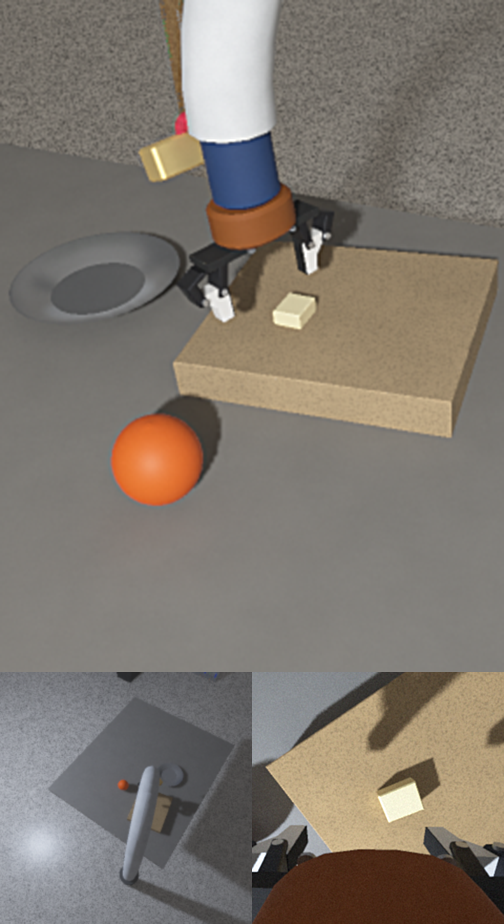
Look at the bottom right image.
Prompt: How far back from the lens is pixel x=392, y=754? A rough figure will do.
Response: 5 in

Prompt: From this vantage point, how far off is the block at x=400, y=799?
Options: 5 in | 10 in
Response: 5 in

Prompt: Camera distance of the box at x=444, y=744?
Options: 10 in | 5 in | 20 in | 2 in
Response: 5 in

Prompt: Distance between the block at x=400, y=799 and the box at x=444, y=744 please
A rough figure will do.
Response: 2 in

